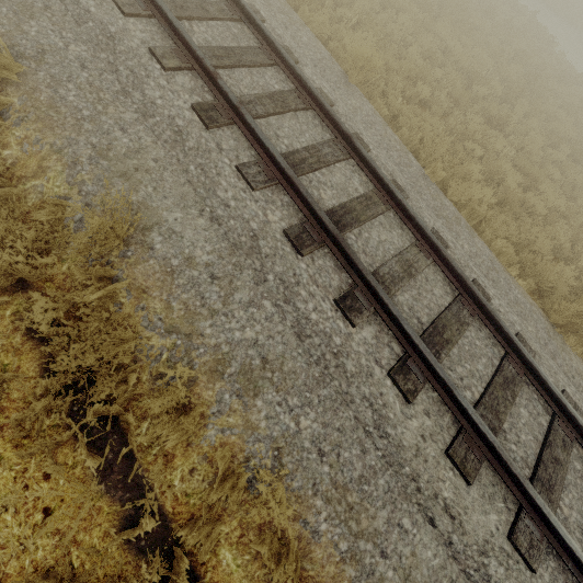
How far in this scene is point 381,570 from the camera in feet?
10.5

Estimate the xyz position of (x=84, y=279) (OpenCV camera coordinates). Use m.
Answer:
(-1.93, -0.12, 3.30)

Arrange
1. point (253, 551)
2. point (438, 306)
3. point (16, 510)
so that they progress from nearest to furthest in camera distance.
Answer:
point (16, 510) < point (253, 551) < point (438, 306)

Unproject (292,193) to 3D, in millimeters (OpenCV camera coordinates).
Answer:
(7, -1229, 4297)

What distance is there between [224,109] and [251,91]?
2.54ft

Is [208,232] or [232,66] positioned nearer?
[208,232]

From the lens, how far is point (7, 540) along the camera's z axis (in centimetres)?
270

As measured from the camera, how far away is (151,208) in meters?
3.64

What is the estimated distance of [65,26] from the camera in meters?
4.11

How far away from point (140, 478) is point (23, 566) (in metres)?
0.87

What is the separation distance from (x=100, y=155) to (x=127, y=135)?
0.43 meters

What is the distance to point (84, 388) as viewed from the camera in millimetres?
3275

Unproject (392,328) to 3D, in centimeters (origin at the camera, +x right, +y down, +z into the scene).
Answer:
(118, 42, 411)

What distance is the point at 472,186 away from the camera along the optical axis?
710 centimetres

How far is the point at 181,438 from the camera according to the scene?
9.92ft

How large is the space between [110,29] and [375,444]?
229 inches

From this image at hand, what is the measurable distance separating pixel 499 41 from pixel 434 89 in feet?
30.1

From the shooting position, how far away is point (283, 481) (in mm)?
3230

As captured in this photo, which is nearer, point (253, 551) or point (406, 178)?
point (253, 551)

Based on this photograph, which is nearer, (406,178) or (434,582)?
(434,582)

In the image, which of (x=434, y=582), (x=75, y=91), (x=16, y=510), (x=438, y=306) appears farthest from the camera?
(x=438, y=306)

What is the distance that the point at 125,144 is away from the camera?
12.5ft

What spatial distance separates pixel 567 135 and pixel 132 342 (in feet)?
49.3
